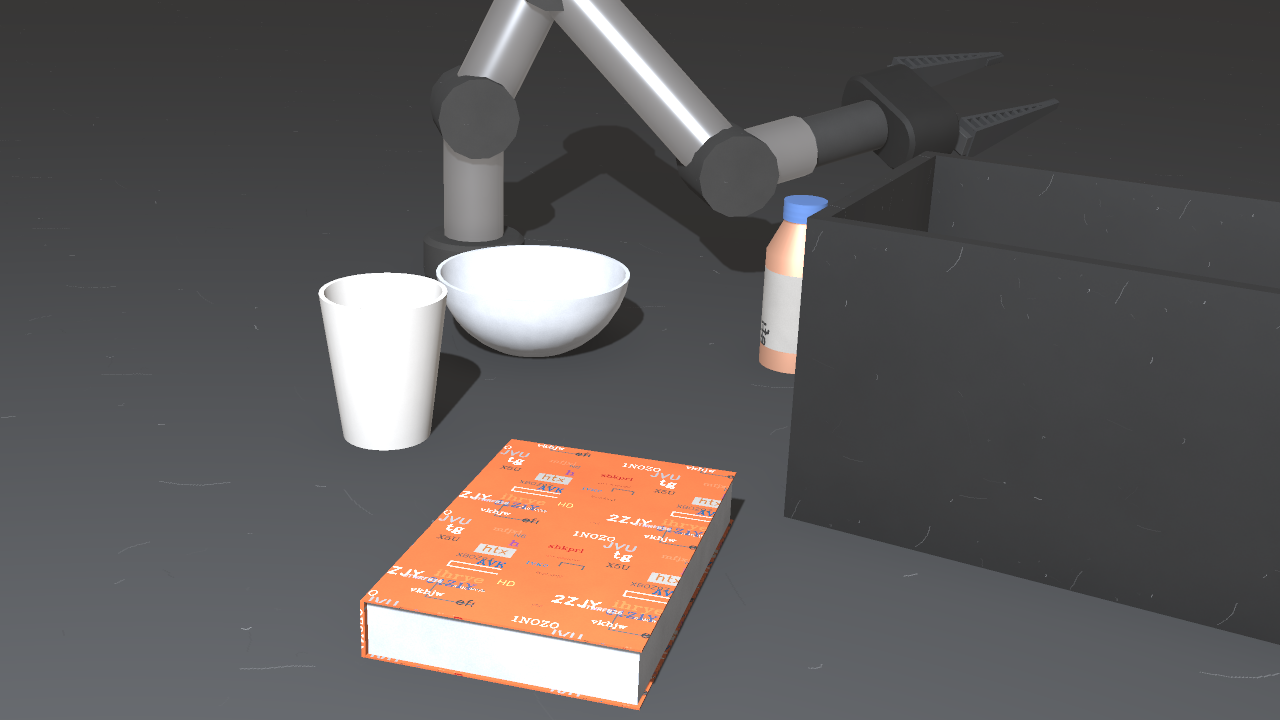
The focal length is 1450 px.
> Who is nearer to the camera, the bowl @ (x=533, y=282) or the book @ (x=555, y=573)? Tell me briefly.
Closer: the book
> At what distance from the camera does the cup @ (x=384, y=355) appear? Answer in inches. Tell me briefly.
The cup @ (x=384, y=355) sits about 32.9 inches away.
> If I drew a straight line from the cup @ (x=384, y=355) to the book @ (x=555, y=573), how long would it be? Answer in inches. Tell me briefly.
8.7 inches
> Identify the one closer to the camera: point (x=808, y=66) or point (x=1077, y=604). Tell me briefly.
Going with point (x=1077, y=604).
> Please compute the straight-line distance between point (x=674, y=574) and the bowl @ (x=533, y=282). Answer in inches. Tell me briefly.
I'd say 18.1 inches.
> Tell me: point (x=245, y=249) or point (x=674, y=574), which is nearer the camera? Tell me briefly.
The closer one is point (x=674, y=574).
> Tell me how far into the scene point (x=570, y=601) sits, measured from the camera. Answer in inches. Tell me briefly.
Its depth is about 25.5 inches.
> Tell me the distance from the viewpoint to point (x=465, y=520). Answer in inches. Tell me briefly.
Somewhere near 28.2 inches.
